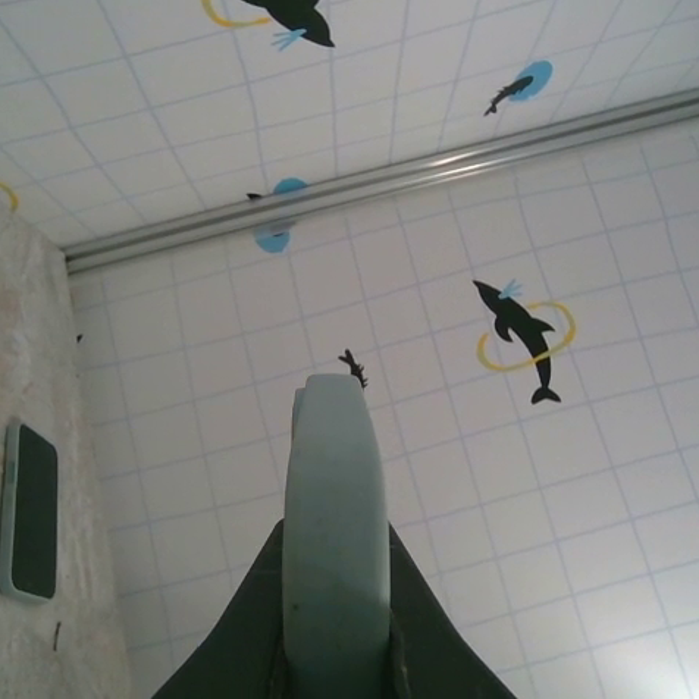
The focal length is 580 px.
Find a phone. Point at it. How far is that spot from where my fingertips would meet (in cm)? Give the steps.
Where the fingertips would meet: at (332, 547), depth ≈ 9.6 cm
Phone: at (27, 551), depth ≈ 47.2 cm
Ahead = object depth - fingertip depth = 47.2 - 9.6 = 37.6 cm
Right of the fingertips ≈ -24.7 cm
Down from the fingertips ≈ 13.4 cm
Total distance = √(ahead² + right² + down²) = √(37.6² + (-24.7)² + 13.4²) = 46.9 cm
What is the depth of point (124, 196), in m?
0.694
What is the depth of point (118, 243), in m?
0.776
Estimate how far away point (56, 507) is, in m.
0.538
